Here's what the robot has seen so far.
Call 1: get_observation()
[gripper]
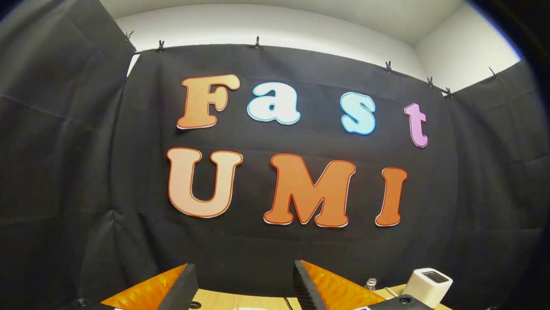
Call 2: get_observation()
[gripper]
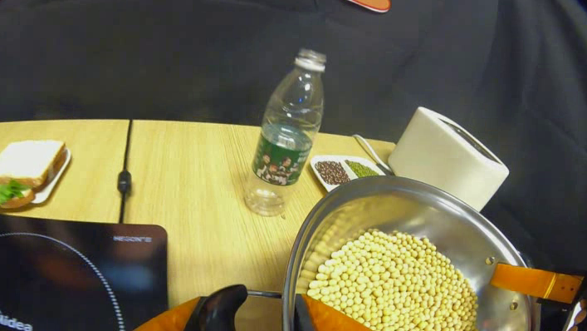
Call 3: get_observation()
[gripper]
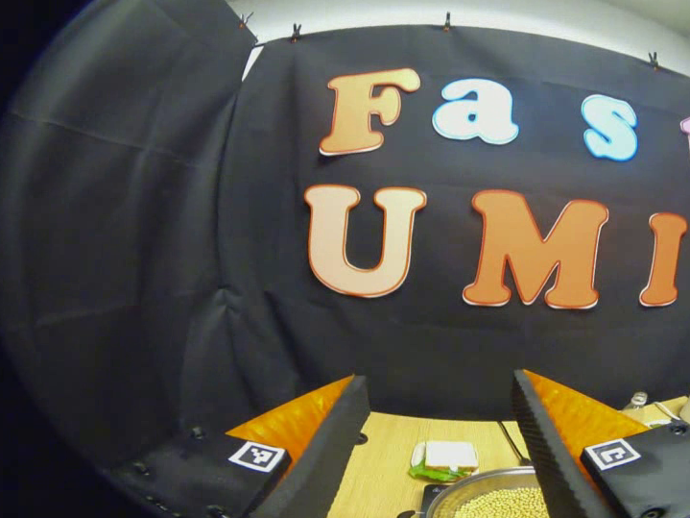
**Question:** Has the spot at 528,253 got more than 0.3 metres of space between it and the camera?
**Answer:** yes

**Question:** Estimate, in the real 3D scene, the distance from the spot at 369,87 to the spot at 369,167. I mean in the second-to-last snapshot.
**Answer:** 0.285 metres

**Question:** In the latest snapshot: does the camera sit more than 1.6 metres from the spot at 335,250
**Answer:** no

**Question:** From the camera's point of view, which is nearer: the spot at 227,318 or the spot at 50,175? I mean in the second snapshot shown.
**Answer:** the spot at 227,318

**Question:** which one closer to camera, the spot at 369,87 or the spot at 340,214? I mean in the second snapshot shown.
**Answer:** the spot at 340,214

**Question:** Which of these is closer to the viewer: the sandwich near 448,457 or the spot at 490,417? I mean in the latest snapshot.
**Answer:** the sandwich near 448,457

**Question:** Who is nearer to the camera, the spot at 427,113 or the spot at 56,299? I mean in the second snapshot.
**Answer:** the spot at 56,299

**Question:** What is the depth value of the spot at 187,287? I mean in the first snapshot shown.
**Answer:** 0.100 metres

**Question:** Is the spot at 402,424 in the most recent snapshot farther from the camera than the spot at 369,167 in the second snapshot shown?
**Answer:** yes

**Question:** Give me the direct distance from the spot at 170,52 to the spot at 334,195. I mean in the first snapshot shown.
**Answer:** 1.161 metres

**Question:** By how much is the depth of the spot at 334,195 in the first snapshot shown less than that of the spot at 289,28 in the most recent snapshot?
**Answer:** 0.129 metres

